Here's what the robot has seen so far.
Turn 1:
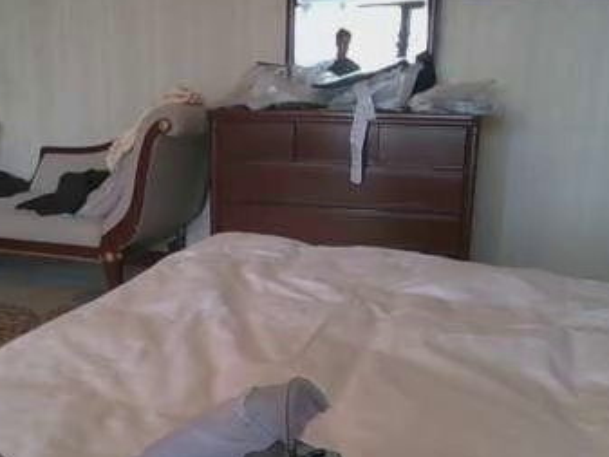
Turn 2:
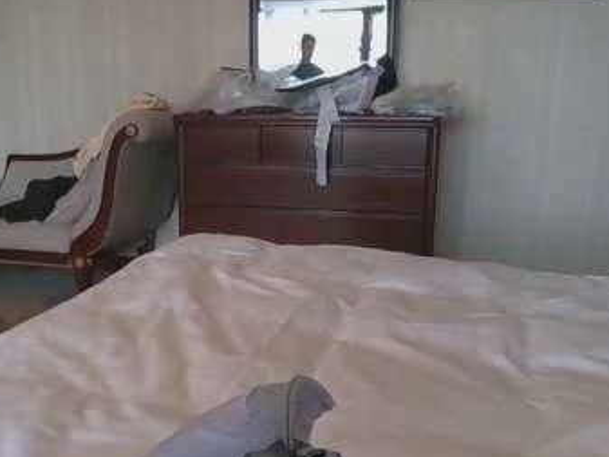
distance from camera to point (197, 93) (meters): 3.37
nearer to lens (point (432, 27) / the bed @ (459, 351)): bed @ (459, 351)
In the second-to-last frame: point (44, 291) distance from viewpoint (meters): 3.40
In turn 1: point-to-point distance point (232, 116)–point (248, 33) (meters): 0.64
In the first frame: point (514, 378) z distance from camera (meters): 0.94
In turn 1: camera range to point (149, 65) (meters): 3.79
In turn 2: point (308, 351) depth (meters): 1.01
